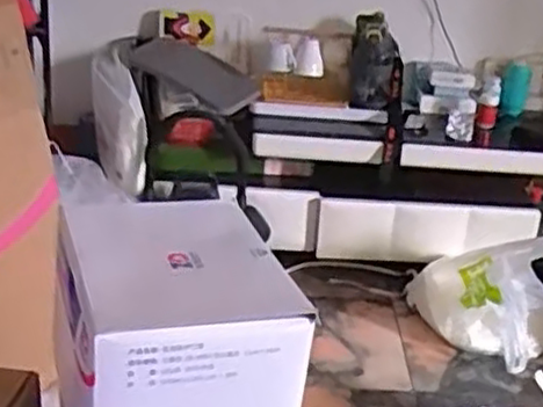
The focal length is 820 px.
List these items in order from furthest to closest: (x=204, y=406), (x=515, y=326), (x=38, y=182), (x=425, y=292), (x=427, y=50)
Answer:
(x=427, y=50)
(x=425, y=292)
(x=515, y=326)
(x=38, y=182)
(x=204, y=406)

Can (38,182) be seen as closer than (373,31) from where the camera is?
Yes

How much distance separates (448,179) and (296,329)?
137.5 centimetres

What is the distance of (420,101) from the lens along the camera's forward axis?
83.87 inches

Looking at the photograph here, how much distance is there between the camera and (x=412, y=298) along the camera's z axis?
1962mm

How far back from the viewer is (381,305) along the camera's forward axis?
79.65 inches

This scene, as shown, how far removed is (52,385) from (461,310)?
35.71 inches

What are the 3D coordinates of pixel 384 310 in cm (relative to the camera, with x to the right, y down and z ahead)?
(27.9, 26.3, 199.1)

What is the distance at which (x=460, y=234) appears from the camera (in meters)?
2.012

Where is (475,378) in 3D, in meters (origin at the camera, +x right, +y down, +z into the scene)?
(0.451, 0.388, 1.766)

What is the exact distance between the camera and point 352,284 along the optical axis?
2.063 m

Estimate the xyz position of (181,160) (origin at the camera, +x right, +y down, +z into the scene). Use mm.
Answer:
(-214, -102, 1986)

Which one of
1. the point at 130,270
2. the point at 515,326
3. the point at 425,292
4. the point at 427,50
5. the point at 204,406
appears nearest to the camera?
the point at 204,406

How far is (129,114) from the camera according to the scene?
182.4 cm

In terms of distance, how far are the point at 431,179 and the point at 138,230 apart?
1.299m

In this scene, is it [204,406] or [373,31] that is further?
[373,31]

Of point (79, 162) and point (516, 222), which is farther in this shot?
point (516, 222)

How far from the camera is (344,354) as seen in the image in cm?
179.0

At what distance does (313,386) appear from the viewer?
5.437 ft

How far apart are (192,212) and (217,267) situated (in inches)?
3.40

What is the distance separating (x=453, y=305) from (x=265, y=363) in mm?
1241

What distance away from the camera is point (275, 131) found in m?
1.989

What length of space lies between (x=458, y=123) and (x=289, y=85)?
453 mm
